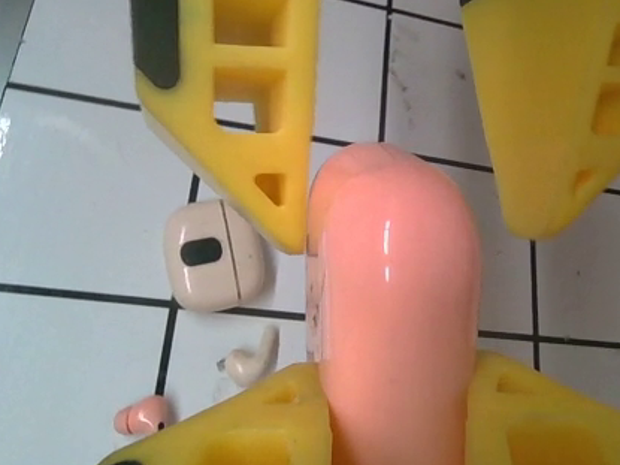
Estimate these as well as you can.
Q: Placing cropped thumbnails of the pink earbud at column 145, row 417 and the cream earbud at column 254, row 361 side by side in their original left-to-right order, which would be at the right end, the cream earbud at column 254, row 361 or the pink earbud at column 145, row 417?
A: the cream earbud
Q: If this photo were flipped left-to-right, would the cream earbud at column 254, row 361 be to the right or left of the pink earbud at column 145, row 417?
A: left
